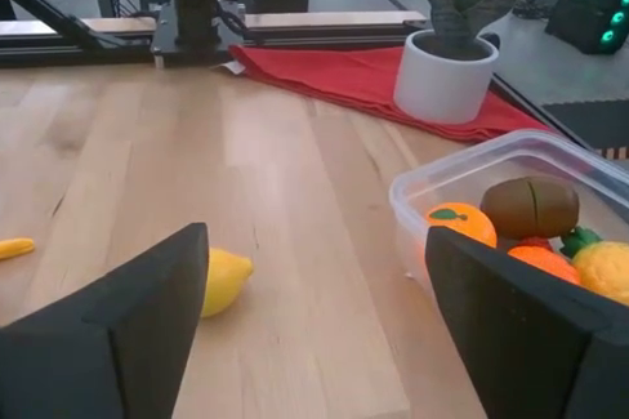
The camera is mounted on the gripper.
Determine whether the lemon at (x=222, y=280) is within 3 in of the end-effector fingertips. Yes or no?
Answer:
no
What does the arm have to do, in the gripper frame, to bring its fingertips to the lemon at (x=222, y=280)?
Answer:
left: 1.8 in, down: 3.7 in and forward: 5.1 in
